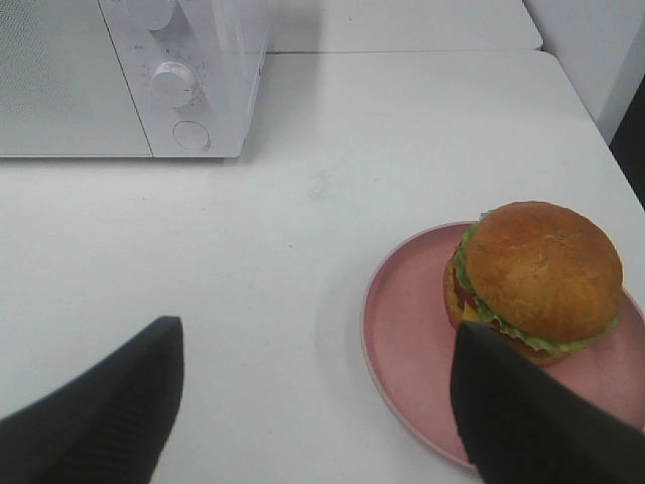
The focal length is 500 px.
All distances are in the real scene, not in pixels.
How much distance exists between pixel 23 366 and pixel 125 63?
0.267 meters

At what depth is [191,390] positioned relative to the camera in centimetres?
37.3

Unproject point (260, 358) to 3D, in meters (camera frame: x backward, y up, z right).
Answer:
(-0.388, -0.104, -0.048)

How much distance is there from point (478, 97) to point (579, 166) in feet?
0.495

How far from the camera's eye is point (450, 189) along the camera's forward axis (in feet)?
1.664

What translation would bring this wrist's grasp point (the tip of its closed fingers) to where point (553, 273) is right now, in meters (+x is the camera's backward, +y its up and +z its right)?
(-0.192, 0.000, 0.142)

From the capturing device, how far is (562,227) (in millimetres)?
329

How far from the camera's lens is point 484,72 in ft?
2.134

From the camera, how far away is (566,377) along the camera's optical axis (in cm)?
36.7

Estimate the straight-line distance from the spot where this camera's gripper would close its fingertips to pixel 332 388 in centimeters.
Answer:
26.5

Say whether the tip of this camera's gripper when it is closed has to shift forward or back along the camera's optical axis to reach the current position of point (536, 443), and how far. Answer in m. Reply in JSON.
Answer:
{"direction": "back", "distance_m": 0.033}

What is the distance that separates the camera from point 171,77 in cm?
44.6

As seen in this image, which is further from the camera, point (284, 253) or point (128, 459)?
point (284, 253)

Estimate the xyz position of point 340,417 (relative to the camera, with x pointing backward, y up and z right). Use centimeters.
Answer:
(-35.5, -13.7, 1.2)

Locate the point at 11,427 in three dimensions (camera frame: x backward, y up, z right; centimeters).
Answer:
(-6.9, -2.8, -4.2)

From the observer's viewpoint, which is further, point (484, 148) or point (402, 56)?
point (402, 56)

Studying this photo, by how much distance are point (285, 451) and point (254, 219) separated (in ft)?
0.719

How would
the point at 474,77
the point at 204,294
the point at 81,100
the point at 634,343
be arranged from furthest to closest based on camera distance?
1. the point at 474,77
2. the point at 81,100
3. the point at 204,294
4. the point at 634,343

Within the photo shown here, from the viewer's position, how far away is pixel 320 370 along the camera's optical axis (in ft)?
1.245

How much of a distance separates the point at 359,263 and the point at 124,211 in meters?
0.240

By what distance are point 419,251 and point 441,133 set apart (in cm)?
19.0

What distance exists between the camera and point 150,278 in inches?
17.47

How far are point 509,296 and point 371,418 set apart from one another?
12.8 cm

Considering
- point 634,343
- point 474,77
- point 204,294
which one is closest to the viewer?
point 634,343

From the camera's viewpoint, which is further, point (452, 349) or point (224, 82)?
point (224, 82)

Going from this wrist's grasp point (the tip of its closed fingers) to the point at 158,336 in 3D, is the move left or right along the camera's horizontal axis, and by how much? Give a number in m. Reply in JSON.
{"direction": "left", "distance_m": 0.032}

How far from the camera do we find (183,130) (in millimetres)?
506
